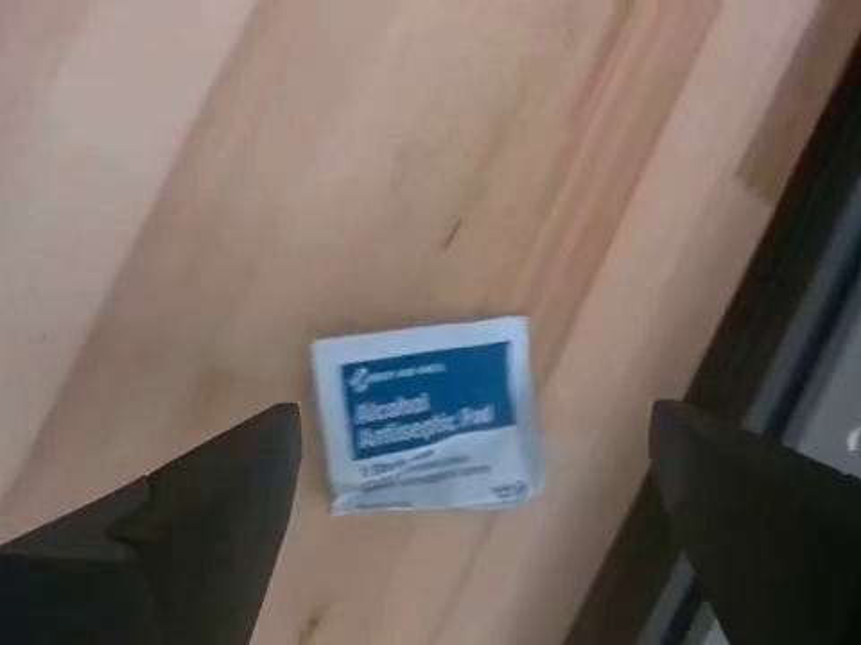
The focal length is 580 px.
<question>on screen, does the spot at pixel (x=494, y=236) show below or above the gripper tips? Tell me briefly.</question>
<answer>In the image, the spot at pixel (x=494, y=236) is above the gripper tips.</answer>
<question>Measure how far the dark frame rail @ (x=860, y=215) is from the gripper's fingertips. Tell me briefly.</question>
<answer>4.2 inches away.</answer>
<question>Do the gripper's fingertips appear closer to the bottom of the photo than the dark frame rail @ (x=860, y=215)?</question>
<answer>Yes.</answer>
